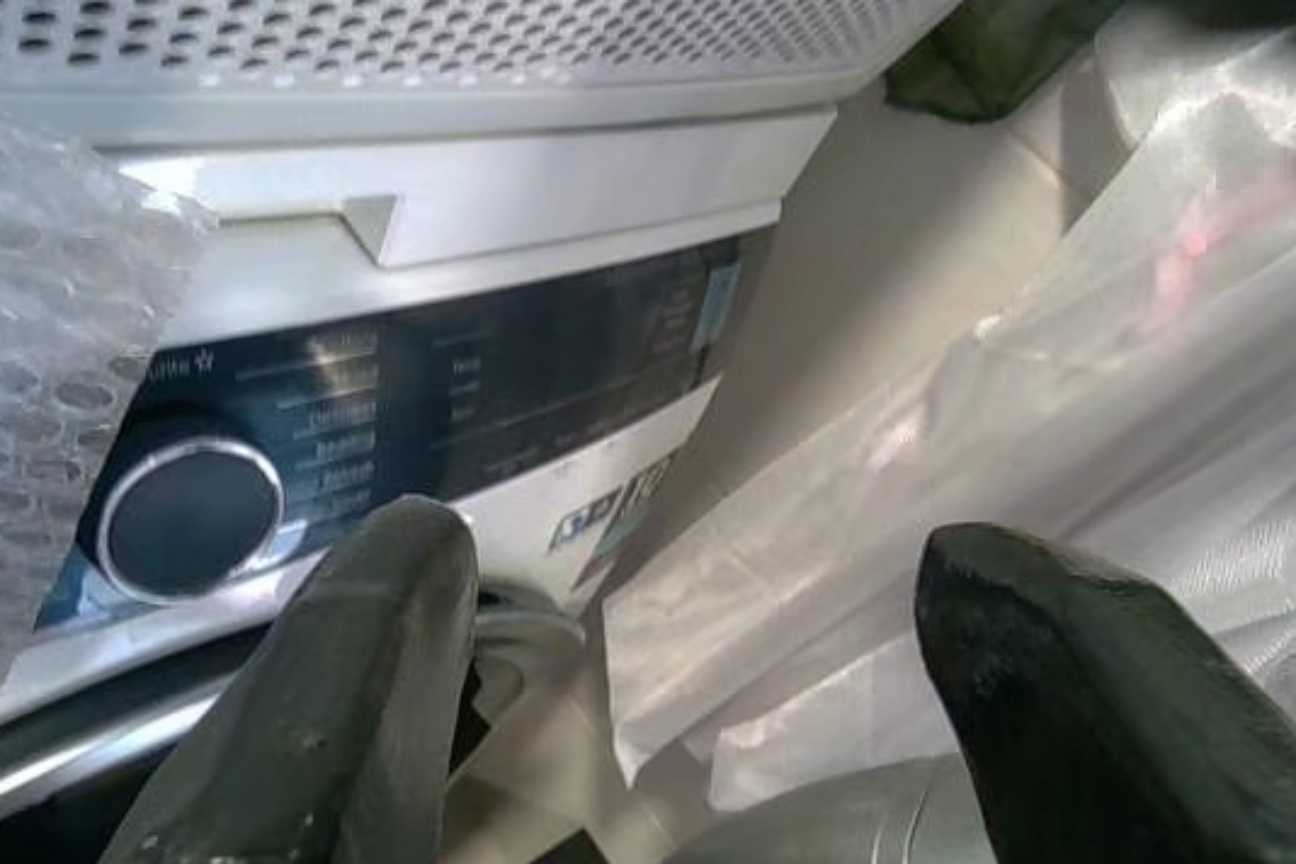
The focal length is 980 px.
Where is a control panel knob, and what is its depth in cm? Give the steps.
Position in the image: (183, 510)
Endpoints: (147, 600), (219, 431)
Apparent size = √((219 − 147)² + (600 − 431)²) = 184 px
Physical size ≈ 4.9 cm
Distance = focal length × physical size / apparent size = 980 × 4.9 / 184 = 26.1 cm
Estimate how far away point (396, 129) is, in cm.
22.7
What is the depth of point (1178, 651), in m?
0.067
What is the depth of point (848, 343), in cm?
55.3
